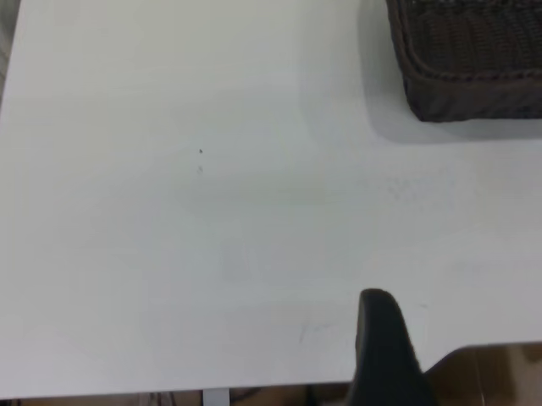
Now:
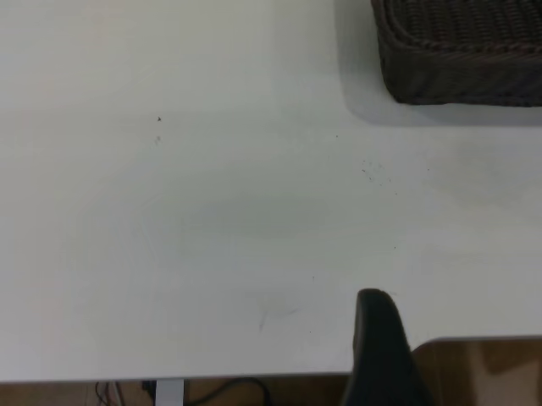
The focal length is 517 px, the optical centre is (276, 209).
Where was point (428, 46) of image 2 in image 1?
[446, 76]
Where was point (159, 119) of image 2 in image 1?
[200, 151]
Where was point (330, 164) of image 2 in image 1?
[358, 184]
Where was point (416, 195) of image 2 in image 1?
[440, 211]
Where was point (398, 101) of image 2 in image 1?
[421, 120]
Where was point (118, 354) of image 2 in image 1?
[174, 368]
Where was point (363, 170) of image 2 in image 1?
[389, 188]
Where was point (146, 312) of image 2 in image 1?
[196, 329]
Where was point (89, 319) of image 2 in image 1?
[146, 336]
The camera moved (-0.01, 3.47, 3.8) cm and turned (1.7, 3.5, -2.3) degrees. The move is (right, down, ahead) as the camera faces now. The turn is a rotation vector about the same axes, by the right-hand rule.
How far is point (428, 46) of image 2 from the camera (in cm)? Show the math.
Match in image 1: (446, 76)
Lens distortion: small
With the camera's turn undone = (446, 76) rotated by (-1.7, -3.5, 2.3) degrees = (415, 101)
Shift in y = 101 − 46 = 55 px
Pixels from centre = 101 − 209 = -108 px
Depth = (focal length × move down − pixels from centre × move ahead) ÷ shift = (517 × 3.47 − (-108) × 3.8) ÷ 55 = (1793.99 − (-410.4)) ÷ 55 = 2204.39 ÷ 55 = 40.1 cm
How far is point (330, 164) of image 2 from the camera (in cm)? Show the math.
Match in image 1: (358, 184)
Lens distortion: small
With the camera's turn undone = (358, 184) rotated by (-1.7, -3.5, 2.3) degrees = (326, 202)
Shift in y = 202 − 164 = 38 px
Pixels from centre = 202 − 209 = -7 px
Depth = (focal length × move down − pixels from centre × move ahead) ÷ shift = (517 × 3.47 − (-7) × 3.8) ÷ 38 = (1793.99 − (-26.6)) ÷ 38 = 1820.59 ÷ 38 = 47.9 cm
